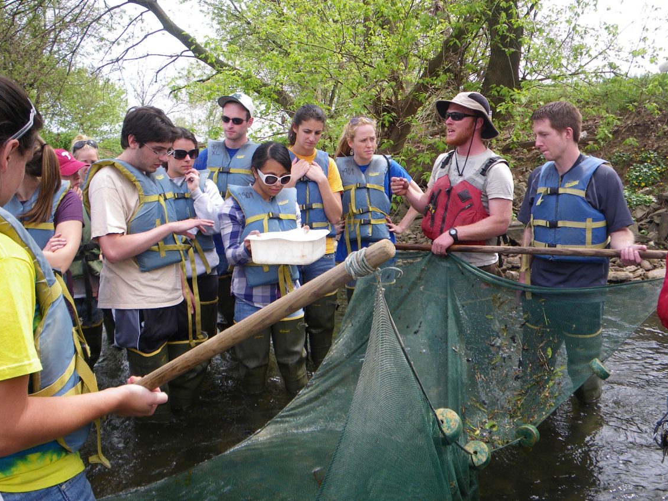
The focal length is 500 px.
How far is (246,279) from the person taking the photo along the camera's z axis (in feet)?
11.9

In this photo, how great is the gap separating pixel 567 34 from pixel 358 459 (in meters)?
9.27

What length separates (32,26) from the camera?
10.9 meters

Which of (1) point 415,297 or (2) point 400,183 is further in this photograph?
(2) point 400,183

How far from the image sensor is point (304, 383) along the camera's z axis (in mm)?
3959

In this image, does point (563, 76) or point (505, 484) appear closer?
point (505, 484)

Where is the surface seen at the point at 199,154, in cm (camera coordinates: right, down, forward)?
(-131, -94, 490)

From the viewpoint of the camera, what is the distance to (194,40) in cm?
1254

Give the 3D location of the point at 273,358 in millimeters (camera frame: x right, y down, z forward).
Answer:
(-635, 1147, 5292)

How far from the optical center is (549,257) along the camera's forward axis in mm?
3555

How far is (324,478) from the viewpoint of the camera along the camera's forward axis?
1754mm

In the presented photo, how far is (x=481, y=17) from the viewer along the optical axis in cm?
846

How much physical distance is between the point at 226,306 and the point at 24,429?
403 centimetres

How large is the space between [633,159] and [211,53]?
29.3 ft

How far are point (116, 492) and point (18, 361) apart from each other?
2498 millimetres

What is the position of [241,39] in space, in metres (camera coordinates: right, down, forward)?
(-2.45, -5.63, 13.39)

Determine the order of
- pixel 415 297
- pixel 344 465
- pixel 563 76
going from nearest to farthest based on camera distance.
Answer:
pixel 344 465 < pixel 415 297 < pixel 563 76

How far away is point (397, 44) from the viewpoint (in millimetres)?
8276

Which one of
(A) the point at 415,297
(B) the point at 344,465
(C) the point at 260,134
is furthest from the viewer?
(C) the point at 260,134

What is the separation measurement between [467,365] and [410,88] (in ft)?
25.5

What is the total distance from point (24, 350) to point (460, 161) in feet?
10.5

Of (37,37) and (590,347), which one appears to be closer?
(590,347)

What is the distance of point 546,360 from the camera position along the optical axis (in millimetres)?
3051
